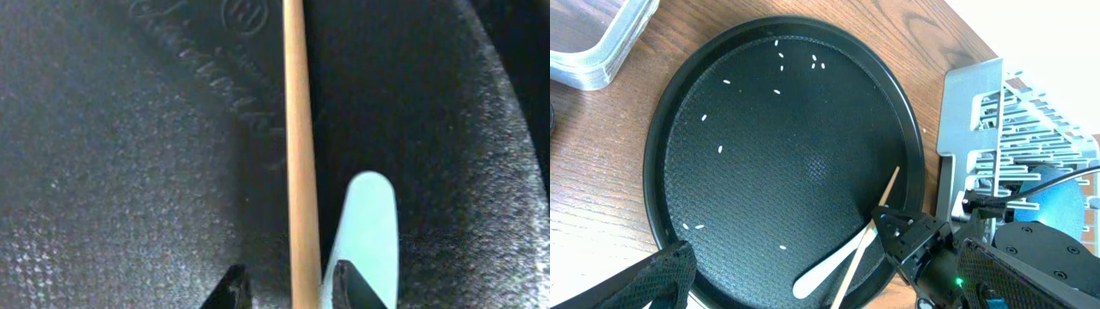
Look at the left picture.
Input: What is the forward (approach-axis) distance from the jaw tips to the white spoon at pixel (x=366, y=239)?
Output: 0.011 metres.
Input: What lateral and vertical jog brings the TCP onto the line toward the white spoon at pixel (x=366, y=239)?
Output: 0.019 metres to the right / 0.009 metres up.
Input: how do i move the hand so it points straight at the chopstick at pixel (x=298, y=141), left/right and up/down
A: 0.001 metres to the right / 0.032 metres down
B: 0.001 metres to the right / 0.032 metres up
Output: B
Input: In the direction the gripper is pointing, how far off is the chopstick at pixel (x=298, y=141)?
A: 0.021 metres
B: 0.040 metres
Output: A
